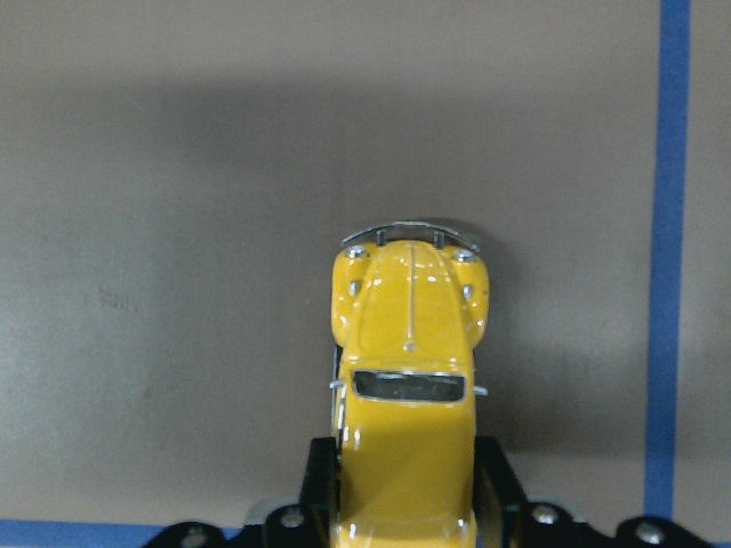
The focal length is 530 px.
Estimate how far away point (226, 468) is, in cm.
18.5
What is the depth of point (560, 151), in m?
0.179
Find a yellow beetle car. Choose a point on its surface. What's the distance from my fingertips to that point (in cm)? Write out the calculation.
Where the fingertips would meet: at (409, 465), depth ~ 16.0 cm
Yellow beetle car: at (409, 279), depth ~ 15.2 cm
Forward = object depth - fingertip depth = 15.2 - 16.0 = -0.8 cm
Right of the fingertips ~ -0.1 cm
Down from the fingertips ~ -5.7 cm
Total distance = sqrt(forward**2 + right**2 + down**2) = sqrt((-0.8)**2 + (-0.1)**2 + (-5.7)**2) = 5.8 cm
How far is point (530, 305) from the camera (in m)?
0.181
